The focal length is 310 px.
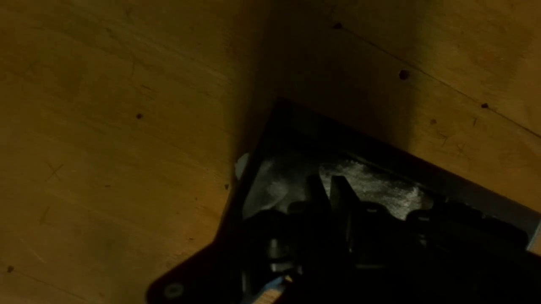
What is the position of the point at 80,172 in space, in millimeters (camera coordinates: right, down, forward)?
(-159, 15, 258)

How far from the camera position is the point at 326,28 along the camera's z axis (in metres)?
0.256

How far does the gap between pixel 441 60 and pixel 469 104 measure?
0.152 feet

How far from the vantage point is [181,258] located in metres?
0.271

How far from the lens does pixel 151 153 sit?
259 mm

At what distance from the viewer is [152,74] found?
0.828 ft

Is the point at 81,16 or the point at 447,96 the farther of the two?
the point at 447,96

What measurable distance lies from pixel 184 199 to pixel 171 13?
152 millimetres

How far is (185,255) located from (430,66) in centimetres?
26.6

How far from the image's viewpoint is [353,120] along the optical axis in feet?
0.870

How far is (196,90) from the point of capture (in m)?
0.255

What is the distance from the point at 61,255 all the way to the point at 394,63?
32.7 cm

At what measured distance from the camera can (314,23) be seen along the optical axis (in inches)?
10.02

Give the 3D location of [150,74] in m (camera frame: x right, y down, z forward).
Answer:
(-0.099, -0.065, 0.252)

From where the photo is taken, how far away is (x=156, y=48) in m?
0.250

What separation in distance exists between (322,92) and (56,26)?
21.8 cm

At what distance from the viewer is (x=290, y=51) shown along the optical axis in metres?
0.256

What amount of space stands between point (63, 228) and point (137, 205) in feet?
0.215

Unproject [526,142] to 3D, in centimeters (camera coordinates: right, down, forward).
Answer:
(22.6, -1.0, 27.5)
